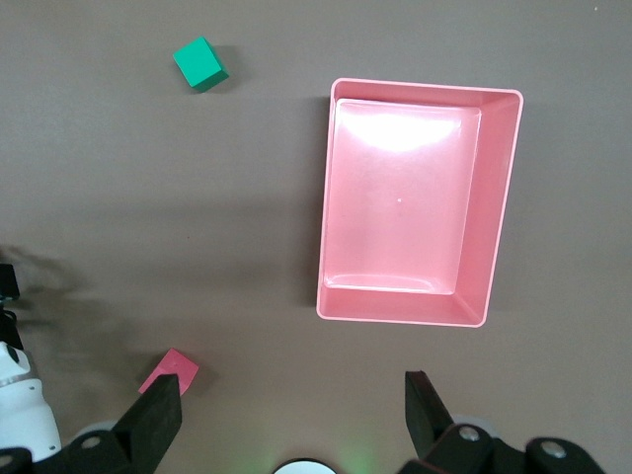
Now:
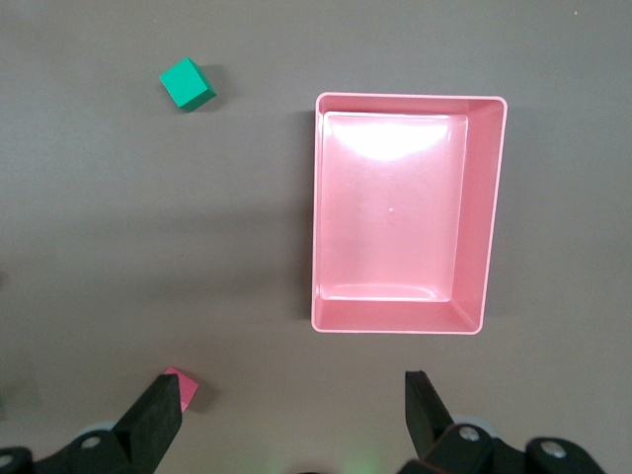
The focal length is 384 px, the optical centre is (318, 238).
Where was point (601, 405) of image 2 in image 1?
[597, 402]
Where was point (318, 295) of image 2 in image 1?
[324, 283]
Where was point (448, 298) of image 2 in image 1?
[452, 291]
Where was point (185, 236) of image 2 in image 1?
[192, 218]
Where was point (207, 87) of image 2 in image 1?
[221, 68]
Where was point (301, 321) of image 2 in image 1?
[306, 308]
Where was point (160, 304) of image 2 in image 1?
[164, 286]
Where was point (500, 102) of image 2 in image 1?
[516, 95]
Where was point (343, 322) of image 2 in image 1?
[347, 310]
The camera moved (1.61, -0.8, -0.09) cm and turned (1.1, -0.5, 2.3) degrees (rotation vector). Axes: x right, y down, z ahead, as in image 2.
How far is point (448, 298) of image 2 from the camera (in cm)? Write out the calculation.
Match in image 1: (452, 291)
Lens distortion: small
Corrected for the turn = (452, 291) rotated by (-1.1, 0.5, -2.3) degrees = (458, 293)
Shift in x = 458 - 448 = 10 px
Pixels from centre = 458 - 318 = 140 px
Depth = (focal length · move right - pixels from centre · move ahead) / shift = (384 · 1.61 - 140 · (-0.09)) / 10 = (618.24 - (-12.6)) / 10 = 630.84 / 10 = 63.1 cm
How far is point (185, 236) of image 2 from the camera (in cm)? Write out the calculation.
Match in image 1: (192, 218)
Lens distortion: small
Corrected for the turn = (192, 218) rotated by (-1.1, 0.5, -2.3) degrees = (195, 230)
Shift in x = 195 - 185 = 10 px
Pixels from centre = 195 - 318 = -123 px
Depth = (focal length · move right - pixels from centre · move ahead) / shift = (384 · 1.61 - (-123) · (-0.09)) / 10 = (618.24 - 11.07) / 10 = 607.17 / 10 = 60.7 cm
